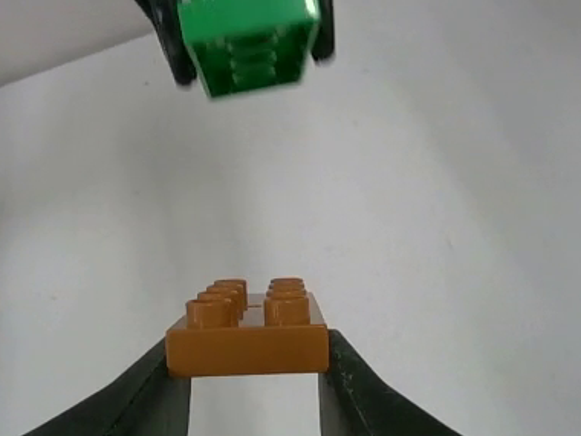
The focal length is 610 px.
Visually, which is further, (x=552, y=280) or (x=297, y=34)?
(x=552, y=280)

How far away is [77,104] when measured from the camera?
644mm

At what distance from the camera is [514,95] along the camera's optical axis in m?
0.516

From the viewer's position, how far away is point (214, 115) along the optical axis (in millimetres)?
583

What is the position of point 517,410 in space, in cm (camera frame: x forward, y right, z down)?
(35.3, 13.5, 11.5)

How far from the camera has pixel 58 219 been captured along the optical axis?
1.776 ft

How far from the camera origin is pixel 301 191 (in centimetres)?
49.9

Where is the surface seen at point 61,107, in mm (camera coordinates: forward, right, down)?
(648, -244, -117)

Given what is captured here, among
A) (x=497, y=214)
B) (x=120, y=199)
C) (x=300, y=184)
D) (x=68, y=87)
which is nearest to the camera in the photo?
(x=497, y=214)

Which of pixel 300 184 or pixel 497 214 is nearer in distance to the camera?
pixel 497 214

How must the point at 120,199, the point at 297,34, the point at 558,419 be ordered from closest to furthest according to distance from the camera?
the point at 297,34, the point at 558,419, the point at 120,199

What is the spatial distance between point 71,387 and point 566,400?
333mm

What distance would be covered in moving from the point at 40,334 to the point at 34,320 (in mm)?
16

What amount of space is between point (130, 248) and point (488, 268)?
0.282 meters

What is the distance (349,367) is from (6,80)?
2.315 feet

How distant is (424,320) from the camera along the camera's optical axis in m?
0.403

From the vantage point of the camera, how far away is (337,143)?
527mm

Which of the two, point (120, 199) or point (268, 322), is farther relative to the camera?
point (120, 199)

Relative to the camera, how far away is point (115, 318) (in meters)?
0.458

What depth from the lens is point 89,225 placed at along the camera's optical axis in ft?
1.731

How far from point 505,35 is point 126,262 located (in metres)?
0.394

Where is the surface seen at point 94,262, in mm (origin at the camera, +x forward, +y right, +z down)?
(499, -164, 37)

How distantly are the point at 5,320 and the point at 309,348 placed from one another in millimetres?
437
